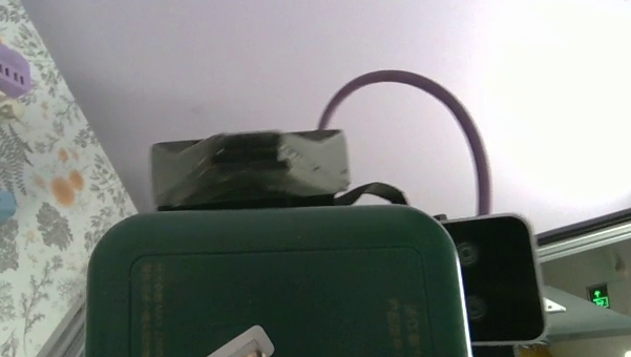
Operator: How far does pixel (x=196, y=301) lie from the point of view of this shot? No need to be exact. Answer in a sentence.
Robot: Along the camera's viewing axis, pixel (x=196, y=301) is 71 mm out.
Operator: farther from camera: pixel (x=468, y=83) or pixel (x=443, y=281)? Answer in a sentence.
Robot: Looking at pixel (x=468, y=83) and pixel (x=443, y=281), the one further back is pixel (x=468, y=83).
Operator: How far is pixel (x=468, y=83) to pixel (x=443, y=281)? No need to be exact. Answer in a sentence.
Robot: Pixel (x=443, y=281) lies at a distance from pixel (x=468, y=83) of about 717 mm.
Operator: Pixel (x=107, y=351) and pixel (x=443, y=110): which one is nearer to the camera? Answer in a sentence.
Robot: Looking at pixel (x=107, y=351) and pixel (x=443, y=110), the camera sits closer to pixel (x=107, y=351).
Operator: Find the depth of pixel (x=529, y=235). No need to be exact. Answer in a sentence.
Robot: In camera coordinates, pixel (x=529, y=235) has a depth of 155 mm.
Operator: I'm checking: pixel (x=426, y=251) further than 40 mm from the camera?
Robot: Yes
